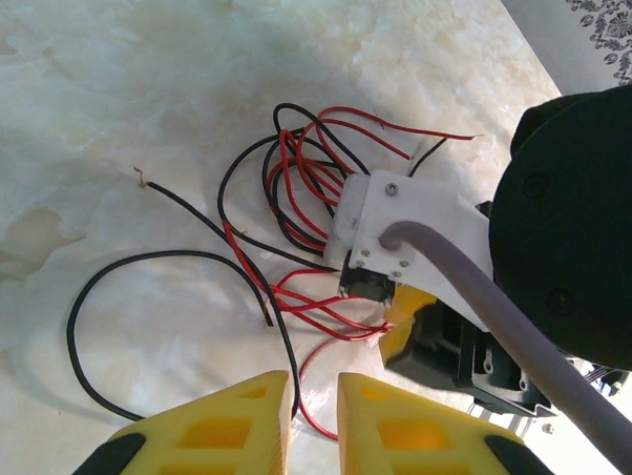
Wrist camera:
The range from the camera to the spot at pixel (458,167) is 394mm.
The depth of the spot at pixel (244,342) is 246mm.
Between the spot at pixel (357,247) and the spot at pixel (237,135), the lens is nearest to the spot at pixel (357,247).
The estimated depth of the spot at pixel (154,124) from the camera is 254mm.
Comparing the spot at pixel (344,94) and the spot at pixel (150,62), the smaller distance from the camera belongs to the spot at pixel (150,62).
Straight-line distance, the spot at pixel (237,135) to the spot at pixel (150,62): 70mm.
